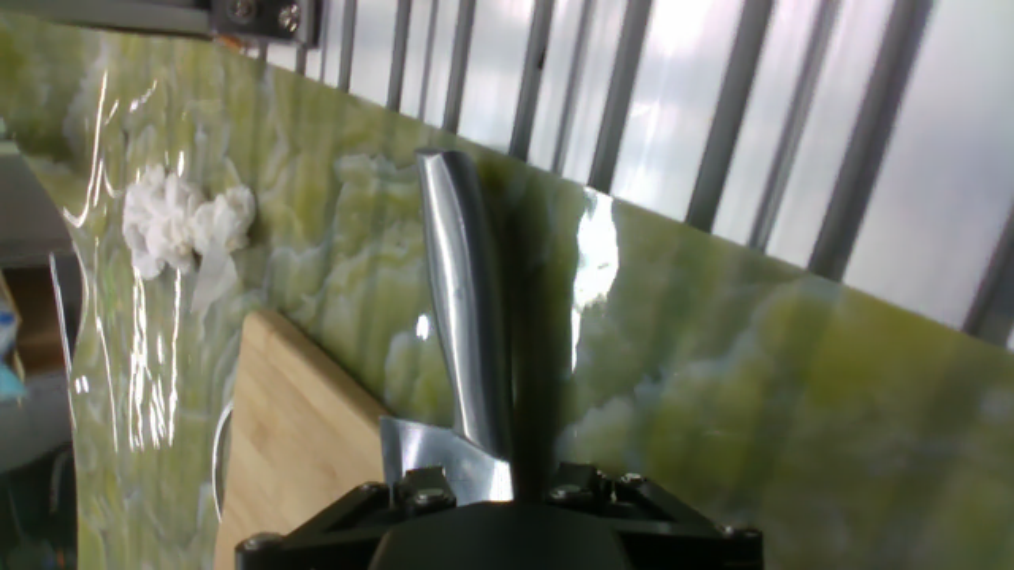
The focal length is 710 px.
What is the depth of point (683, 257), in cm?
22.4
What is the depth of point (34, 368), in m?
1.885
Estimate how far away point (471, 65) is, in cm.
28.1
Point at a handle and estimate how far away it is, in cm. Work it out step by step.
Position in the image: (463, 263)
Edges: (449, 153), (487, 451)
Apparent span = sqrt((487 - 449)^2 + (451 - 153)^2) = 300 px
Physical span ≈ 11.1 cm
Depth = focal length * physical span / apparent span = 710 * 11.1 / 300 = 26.3 cm
